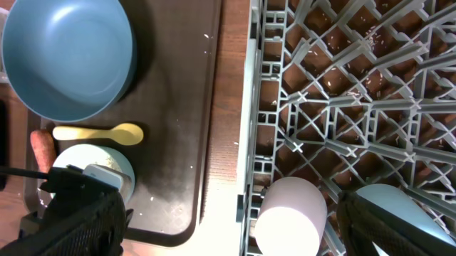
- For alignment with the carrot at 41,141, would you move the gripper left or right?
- My answer: left.
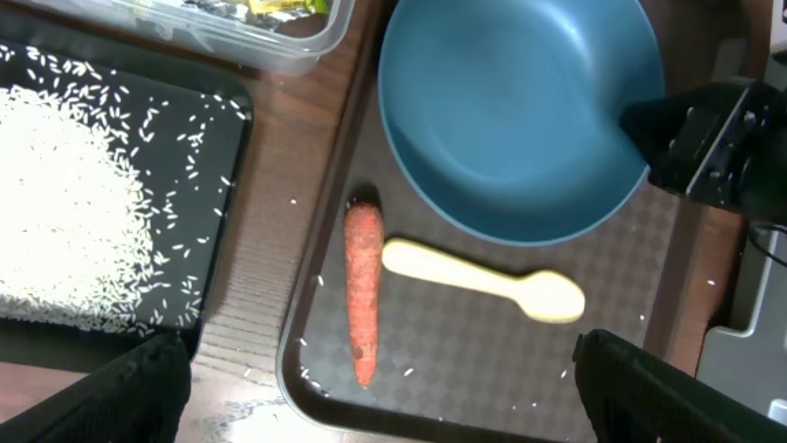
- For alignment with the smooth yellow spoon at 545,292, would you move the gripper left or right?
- My answer: right.
